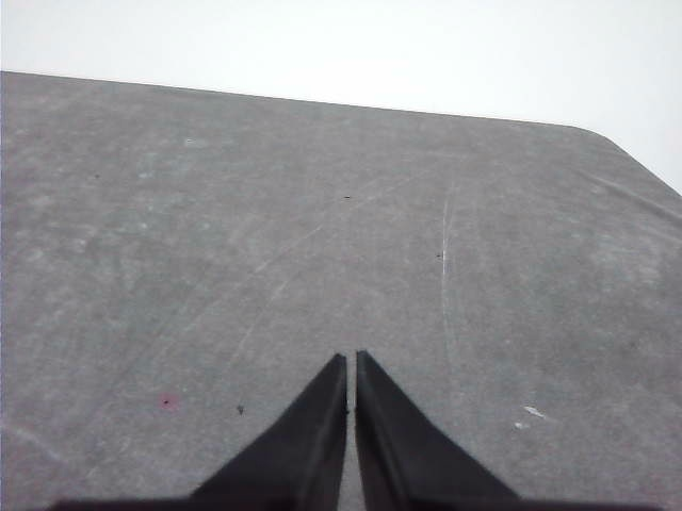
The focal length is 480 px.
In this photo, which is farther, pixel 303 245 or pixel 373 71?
pixel 373 71

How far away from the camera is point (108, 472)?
8.23 inches

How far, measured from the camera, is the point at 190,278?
0.33m

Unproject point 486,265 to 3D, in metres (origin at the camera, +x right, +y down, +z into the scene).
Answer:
(0.107, 0.009, 0.377)

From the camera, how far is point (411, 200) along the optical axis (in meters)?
0.46

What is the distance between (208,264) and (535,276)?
0.805ft

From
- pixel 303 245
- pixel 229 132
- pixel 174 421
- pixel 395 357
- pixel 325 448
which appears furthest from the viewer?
pixel 229 132

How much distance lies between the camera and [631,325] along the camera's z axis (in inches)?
13.15

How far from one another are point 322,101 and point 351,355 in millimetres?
498

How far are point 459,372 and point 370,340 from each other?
0.182 ft

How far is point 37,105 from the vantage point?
0.56 meters

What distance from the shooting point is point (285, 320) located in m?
0.30

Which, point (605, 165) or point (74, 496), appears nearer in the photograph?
point (74, 496)

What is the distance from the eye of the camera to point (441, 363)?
28.4 cm

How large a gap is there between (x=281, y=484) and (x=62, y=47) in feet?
2.48

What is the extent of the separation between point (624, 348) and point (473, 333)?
0.323 feet

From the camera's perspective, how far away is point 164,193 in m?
0.42

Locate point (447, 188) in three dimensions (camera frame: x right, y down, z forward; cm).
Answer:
(9.8, -6.6, 49.0)

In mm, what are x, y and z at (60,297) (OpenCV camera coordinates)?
(-178, 27, 297)

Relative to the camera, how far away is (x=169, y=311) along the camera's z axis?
297 millimetres

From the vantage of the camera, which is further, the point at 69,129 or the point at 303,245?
the point at 69,129

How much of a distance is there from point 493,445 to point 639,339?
0.15m

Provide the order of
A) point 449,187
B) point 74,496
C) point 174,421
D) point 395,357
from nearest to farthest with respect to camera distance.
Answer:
point 74,496 < point 174,421 < point 395,357 < point 449,187
